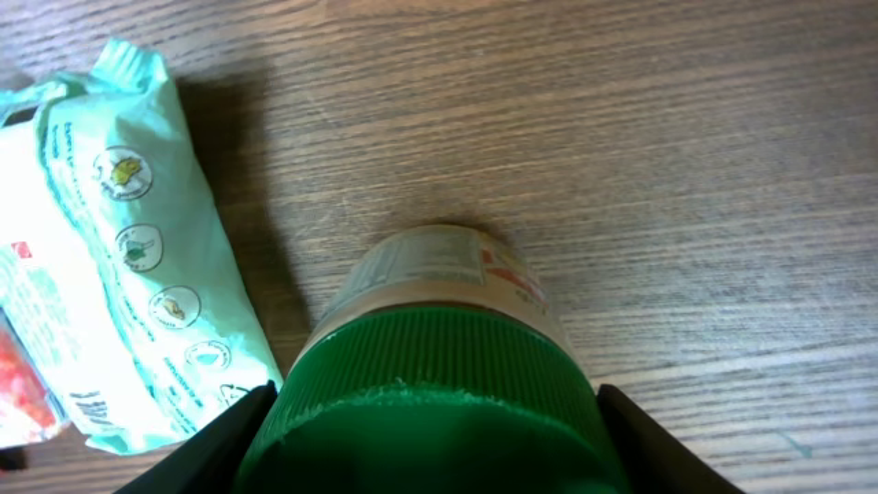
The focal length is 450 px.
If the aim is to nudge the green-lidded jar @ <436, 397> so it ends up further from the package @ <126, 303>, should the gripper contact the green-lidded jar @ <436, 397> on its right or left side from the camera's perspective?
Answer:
Left
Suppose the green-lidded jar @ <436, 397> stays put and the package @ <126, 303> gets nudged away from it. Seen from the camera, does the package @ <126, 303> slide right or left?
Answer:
Left
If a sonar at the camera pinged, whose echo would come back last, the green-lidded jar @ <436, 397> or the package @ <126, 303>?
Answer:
The package
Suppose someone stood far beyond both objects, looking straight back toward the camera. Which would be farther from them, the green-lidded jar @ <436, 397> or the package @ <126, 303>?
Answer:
The green-lidded jar
